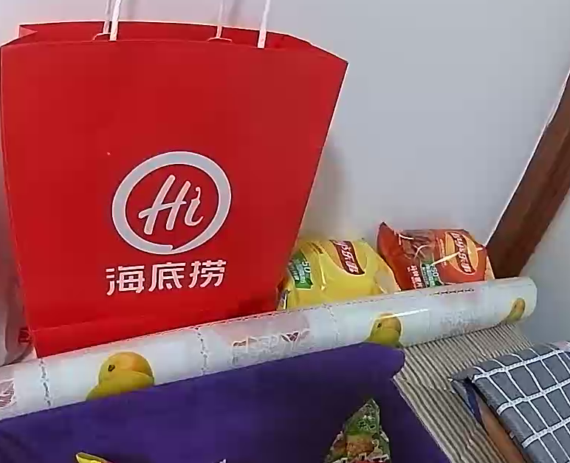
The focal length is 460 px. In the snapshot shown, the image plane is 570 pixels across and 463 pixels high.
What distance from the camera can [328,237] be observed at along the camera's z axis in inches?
22.56

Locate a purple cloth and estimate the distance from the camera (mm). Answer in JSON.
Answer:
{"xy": [255, 419], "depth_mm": 344}

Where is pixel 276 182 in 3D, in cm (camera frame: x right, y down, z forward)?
(-0.6, -3.8, 34.2)

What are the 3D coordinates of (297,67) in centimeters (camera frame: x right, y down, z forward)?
(0.8, -11.4, 29.8)

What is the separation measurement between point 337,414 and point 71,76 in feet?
1.076

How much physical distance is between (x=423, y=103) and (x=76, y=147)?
0.396 meters

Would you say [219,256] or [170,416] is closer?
[170,416]

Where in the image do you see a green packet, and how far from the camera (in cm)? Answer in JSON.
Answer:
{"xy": [355, 441], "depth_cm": 30.4}

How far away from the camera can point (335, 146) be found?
49.8 centimetres

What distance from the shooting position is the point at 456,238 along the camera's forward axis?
60.5cm

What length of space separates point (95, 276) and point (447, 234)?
1.520 ft

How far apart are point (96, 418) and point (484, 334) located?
47.8 centimetres

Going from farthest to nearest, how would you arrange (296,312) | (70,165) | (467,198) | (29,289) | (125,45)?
1. (467,198)
2. (296,312)
3. (29,289)
4. (70,165)
5. (125,45)

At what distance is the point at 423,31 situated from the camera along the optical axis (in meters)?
0.451

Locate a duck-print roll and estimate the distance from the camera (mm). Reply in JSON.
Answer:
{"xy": [167, 359], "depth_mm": 320}

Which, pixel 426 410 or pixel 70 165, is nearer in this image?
pixel 70 165

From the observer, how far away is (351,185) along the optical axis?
1.779 ft

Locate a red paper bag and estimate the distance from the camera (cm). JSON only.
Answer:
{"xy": [159, 183], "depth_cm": 29.9}

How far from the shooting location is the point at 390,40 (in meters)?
0.446

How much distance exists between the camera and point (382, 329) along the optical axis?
42.0cm

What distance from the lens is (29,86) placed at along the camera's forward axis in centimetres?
22.4
